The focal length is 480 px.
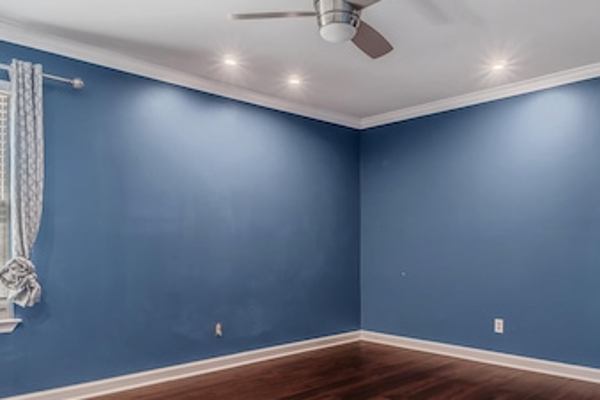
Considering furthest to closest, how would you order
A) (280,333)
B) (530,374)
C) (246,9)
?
(280,333), (530,374), (246,9)

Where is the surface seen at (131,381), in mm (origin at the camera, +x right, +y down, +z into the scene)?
(-1352, 1478, 3809)

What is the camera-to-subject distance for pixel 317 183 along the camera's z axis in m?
5.41

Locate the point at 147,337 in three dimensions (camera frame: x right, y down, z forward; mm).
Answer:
(-1262, 1157, 3962)

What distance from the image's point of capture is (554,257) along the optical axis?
424 centimetres

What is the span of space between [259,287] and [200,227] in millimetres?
875

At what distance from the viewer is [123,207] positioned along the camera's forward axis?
3.94 m

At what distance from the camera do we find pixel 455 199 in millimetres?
4971

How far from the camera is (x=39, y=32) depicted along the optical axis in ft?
11.9

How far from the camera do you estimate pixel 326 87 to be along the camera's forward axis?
15.6 ft

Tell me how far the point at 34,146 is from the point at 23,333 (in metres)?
1.32

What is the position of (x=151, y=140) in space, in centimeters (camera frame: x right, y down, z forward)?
(-124, -47, 415)

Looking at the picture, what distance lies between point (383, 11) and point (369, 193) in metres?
2.84

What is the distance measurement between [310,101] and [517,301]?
9.47ft

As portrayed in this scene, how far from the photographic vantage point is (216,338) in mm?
4389

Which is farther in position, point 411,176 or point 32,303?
point 411,176

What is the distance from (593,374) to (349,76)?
3.32 meters

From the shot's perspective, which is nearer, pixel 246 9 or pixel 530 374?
pixel 246 9

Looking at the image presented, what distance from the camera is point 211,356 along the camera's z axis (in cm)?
433

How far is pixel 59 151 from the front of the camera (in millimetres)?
3655

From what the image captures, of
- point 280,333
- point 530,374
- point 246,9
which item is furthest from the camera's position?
point 280,333

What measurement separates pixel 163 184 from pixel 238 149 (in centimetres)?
87

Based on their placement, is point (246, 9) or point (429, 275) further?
point (429, 275)
